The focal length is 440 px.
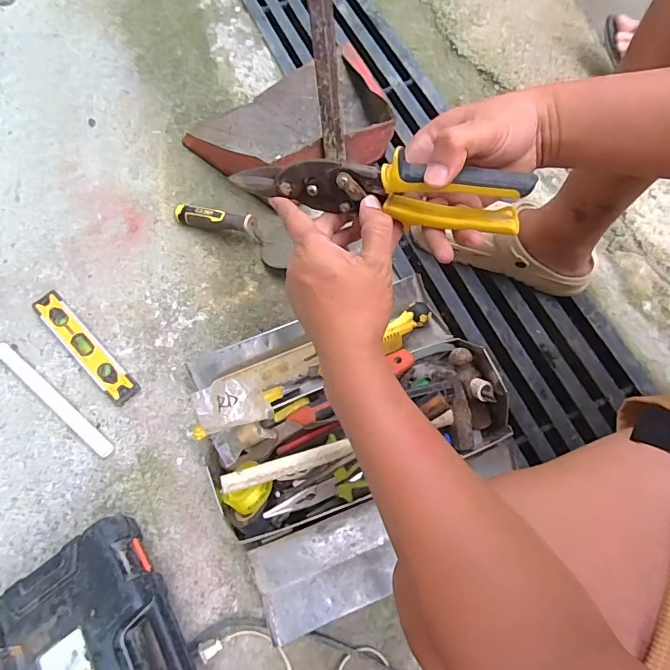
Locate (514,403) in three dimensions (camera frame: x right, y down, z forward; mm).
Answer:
(265, 101, 651)

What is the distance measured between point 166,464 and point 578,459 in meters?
0.499

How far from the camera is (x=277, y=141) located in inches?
31.27

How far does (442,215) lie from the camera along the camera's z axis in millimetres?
346

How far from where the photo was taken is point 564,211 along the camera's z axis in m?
0.584

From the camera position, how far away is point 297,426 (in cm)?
56.0

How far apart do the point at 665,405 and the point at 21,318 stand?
2.705ft

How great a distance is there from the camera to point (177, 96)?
841 mm

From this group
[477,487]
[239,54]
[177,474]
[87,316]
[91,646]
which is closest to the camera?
[477,487]

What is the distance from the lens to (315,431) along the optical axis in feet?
1.849

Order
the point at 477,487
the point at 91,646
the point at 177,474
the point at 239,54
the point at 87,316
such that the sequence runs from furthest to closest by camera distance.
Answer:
the point at 239,54 → the point at 87,316 → the point at 177,474 → the point at 91,646 → the point at 477,487

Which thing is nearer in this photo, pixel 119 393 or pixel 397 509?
pixel 397 509

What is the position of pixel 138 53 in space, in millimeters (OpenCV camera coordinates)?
(-390, -558, 876)

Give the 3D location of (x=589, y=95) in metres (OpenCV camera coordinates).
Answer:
(0.188, -0.176, 0.325)

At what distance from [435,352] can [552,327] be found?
218mm

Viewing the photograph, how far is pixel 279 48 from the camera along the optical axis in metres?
0.880

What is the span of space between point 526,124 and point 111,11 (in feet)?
3.219

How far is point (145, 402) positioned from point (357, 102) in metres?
0.633

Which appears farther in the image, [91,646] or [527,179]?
[91,646]

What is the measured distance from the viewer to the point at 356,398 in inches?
12.41

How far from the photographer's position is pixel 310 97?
0.816 metres

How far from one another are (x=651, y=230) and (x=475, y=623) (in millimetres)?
781
